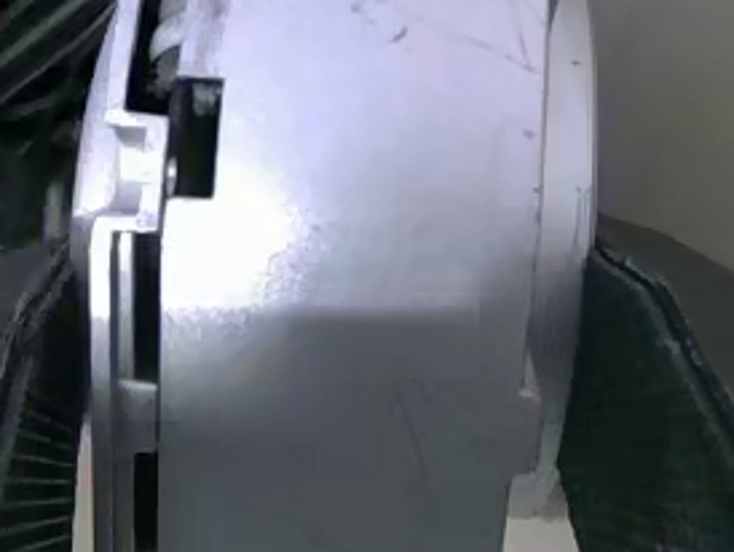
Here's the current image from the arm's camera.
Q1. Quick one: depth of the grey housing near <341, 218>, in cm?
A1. 8.1

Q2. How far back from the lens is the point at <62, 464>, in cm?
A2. 8.1

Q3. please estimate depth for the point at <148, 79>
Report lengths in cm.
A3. 9.0

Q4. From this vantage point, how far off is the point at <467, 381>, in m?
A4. 0.082

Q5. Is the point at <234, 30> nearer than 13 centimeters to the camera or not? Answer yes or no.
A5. Yes

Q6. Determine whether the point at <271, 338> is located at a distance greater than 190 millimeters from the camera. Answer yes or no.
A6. No

